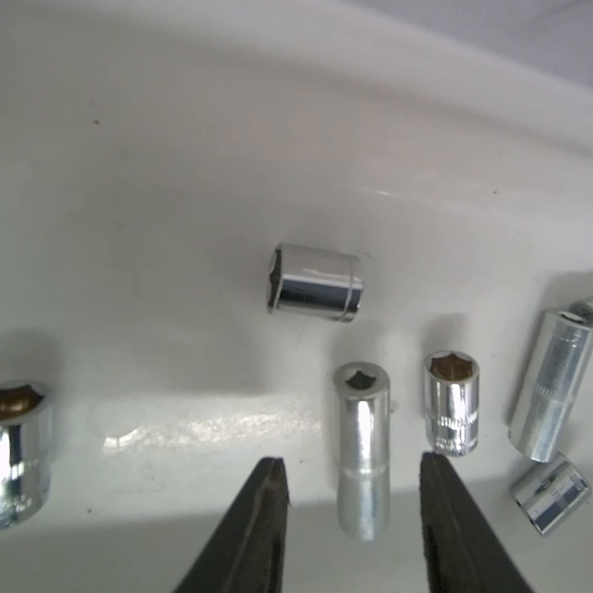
Q: how much distance between gripper fingers and the long socket @ [362, 429]
Give it in cm. A rough figure will do.
A: 2 centimeters.
